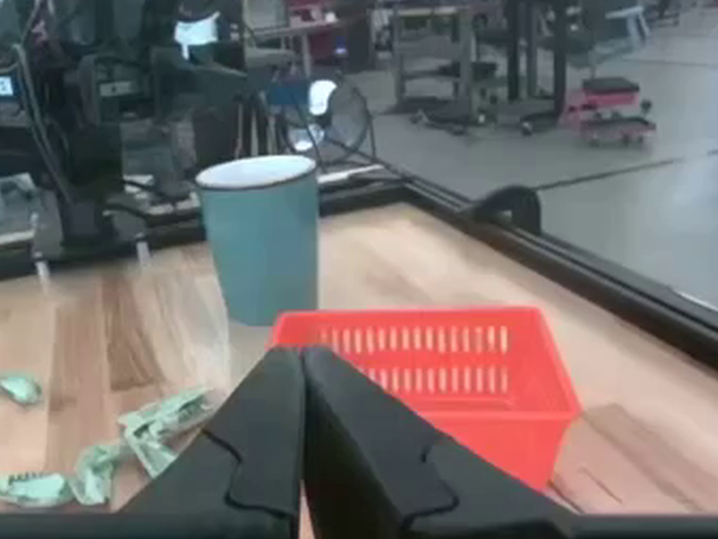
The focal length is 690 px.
Point (488, 388) closer than 900 mm to the lens? True or false? Answer: true
Can you tell me which is farther away, point (482, 263) or point (79, 388)? Answer: point (482, 263)
What's the distance to point (653, 141) from the camera position? Answer: 3444 mm
1700 mm: is point (182, 263) farther than that from the camera? True or false? Answer: false
I want to know how far point (465, 56) is from the camera. Answer: 3439 mm
Find the distance between point (488, 56) and the camera. Answer: 3450 mm
